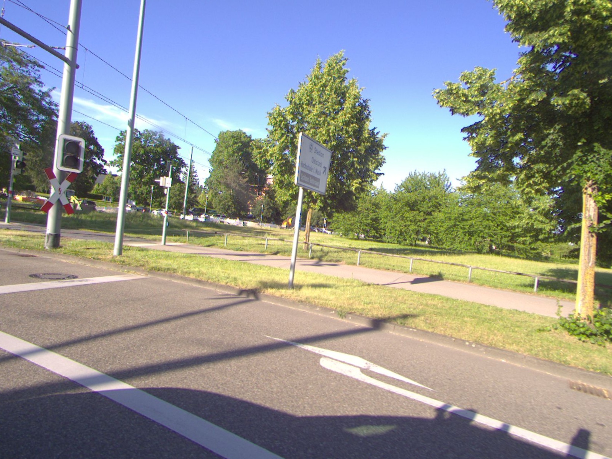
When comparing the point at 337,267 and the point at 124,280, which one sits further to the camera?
the point at 337,267

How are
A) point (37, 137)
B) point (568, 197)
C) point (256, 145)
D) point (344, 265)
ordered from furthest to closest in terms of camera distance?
1. point (37, 137)
2. point (256, 145)
3. point (344, 265)
4. point (568, 197)

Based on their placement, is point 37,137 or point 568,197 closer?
point 568,197

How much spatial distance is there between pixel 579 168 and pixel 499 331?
11.3 feet

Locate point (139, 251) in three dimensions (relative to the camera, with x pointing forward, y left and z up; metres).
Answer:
(13.14, 5.63, -0.73)

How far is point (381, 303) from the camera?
8534 millimetres

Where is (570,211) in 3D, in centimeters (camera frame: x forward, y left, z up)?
(1259, -917, 61)

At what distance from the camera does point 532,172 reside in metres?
8.27

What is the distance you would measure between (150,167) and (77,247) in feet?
225

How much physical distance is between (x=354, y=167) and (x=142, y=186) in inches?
2678

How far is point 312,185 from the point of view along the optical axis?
9037 mm

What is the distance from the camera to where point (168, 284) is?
8242 millimetres

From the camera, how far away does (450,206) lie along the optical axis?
134 feet

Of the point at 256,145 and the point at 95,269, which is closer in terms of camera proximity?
the point at 95,269

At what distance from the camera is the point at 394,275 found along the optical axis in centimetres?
1398

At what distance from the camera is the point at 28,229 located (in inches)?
700

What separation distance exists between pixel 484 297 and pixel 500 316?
2.88 metres

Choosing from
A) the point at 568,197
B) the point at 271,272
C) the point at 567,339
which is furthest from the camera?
the point at 568,197

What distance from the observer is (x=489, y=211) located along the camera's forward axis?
122ft

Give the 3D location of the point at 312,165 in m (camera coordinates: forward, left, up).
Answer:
(8.98, -0.17, 1.45)

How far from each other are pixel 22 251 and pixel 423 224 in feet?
132

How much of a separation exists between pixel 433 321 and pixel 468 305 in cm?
295

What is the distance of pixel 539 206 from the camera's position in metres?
13.1
